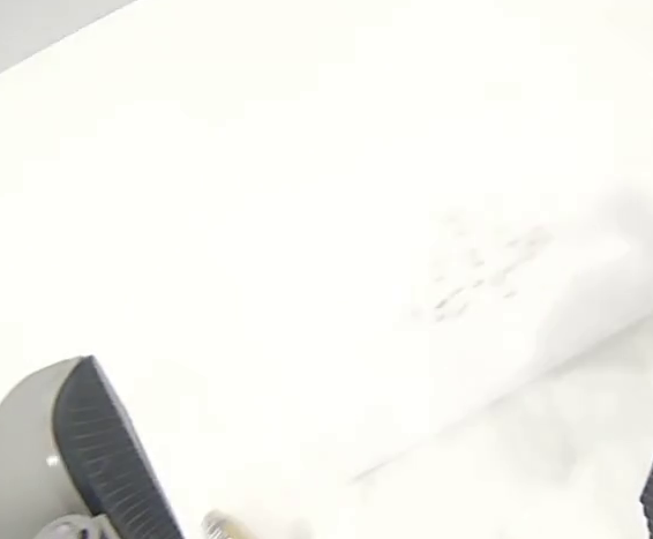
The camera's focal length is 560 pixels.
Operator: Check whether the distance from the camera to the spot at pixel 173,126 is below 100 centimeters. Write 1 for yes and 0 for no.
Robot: 1
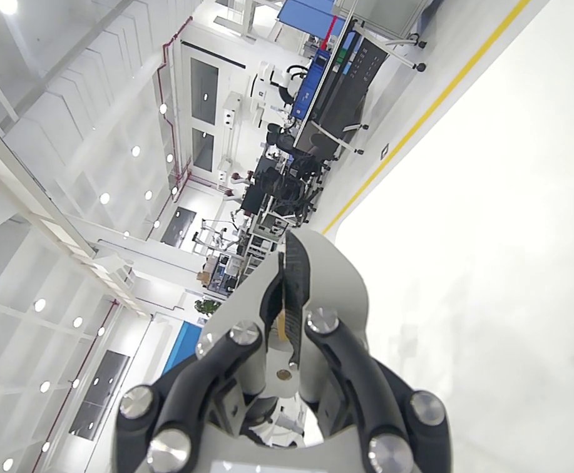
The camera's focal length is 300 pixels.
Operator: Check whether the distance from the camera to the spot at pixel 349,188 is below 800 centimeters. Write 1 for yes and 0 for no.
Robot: 1
